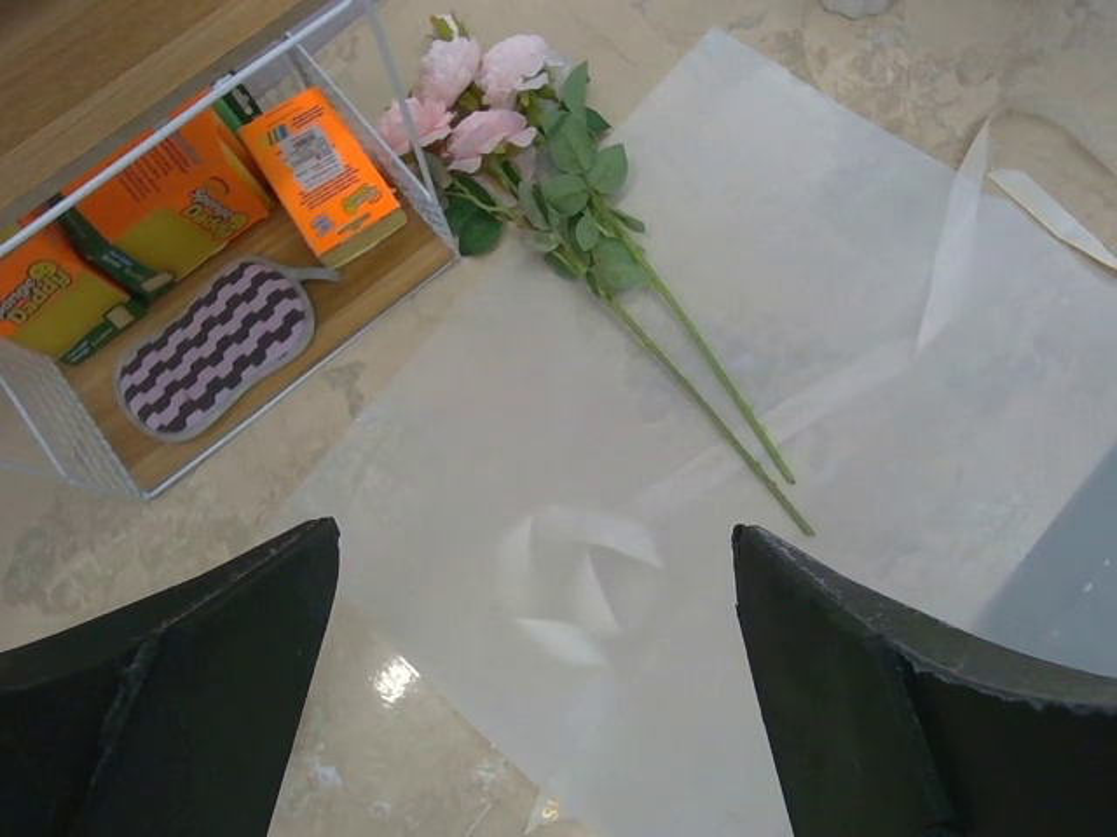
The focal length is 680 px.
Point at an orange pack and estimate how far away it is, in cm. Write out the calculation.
Location: (342, 208)
Edge pixels: (279, 106), (369, 247)
Apparent size = sqrt((369 - 279)^2 + (247 - 106)^2) = 167 px
True size ≈ 12.6 cm
Distance = focal length * true size / apparent size = 680 * 12.6 / 167 = 51.3 cm
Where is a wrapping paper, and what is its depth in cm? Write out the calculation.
Location: (536, 504)
Edge pixels: (488, 735), (954, 174)
Apparent size = sqrt((954 - 488)^2 + (735 - 174)^2) = 729 px
True size ≈ 56.4 cm
Distance = focal length * true size / apparent size = 680 * 56.4 / 729 = 52.6 cm
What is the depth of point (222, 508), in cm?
50.0
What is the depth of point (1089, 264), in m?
0.531
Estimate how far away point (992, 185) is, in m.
0.550
